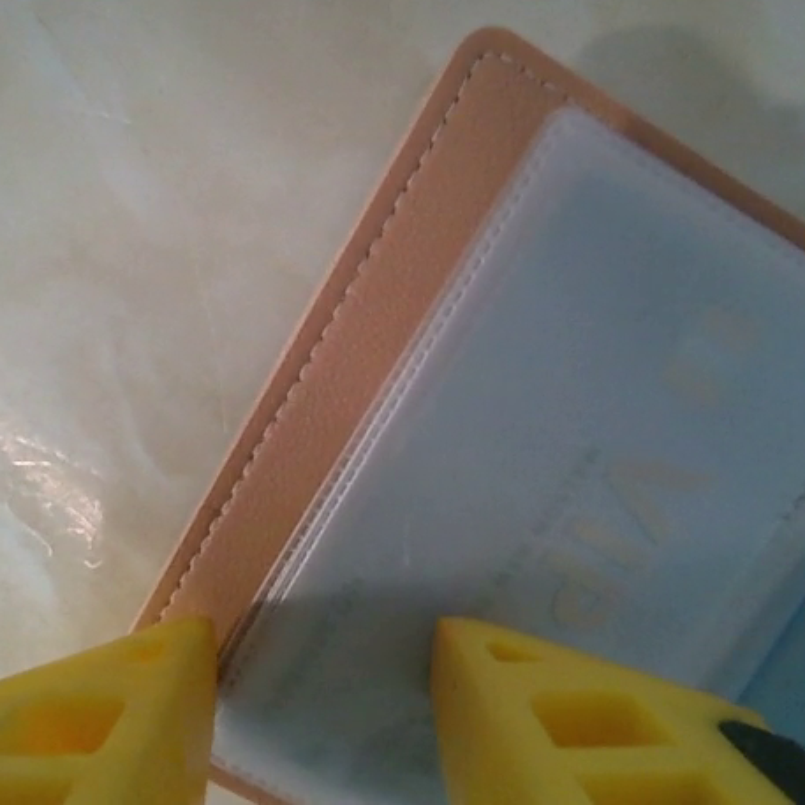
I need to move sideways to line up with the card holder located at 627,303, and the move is 3.7 centimetres right.
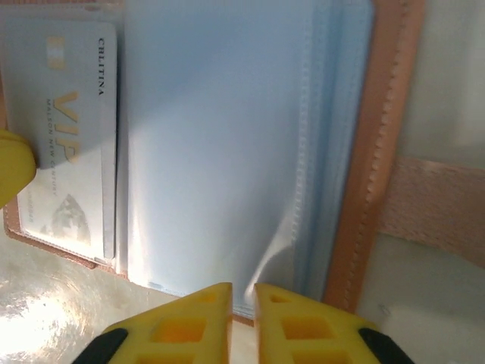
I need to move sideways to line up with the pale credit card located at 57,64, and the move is 6.9 centimetres left.
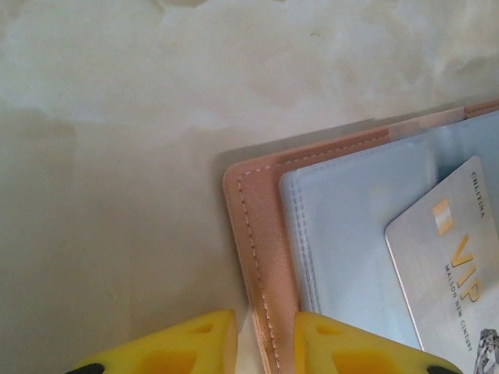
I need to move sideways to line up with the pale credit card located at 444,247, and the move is 6.2 centimetres right.
